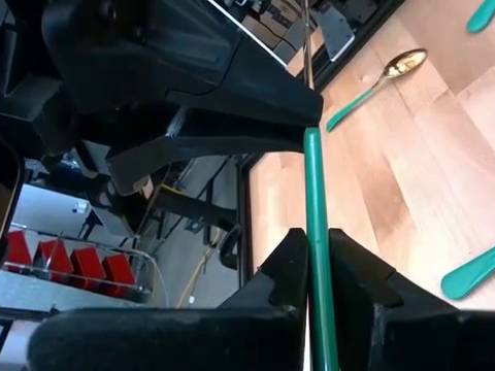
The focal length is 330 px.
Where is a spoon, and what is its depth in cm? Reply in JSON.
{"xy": [408, 61], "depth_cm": 40.7}
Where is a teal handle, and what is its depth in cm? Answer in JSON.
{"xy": [463, 279], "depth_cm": 27.2}
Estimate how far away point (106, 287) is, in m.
3.84
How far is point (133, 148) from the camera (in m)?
0.13
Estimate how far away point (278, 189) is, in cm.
57.6
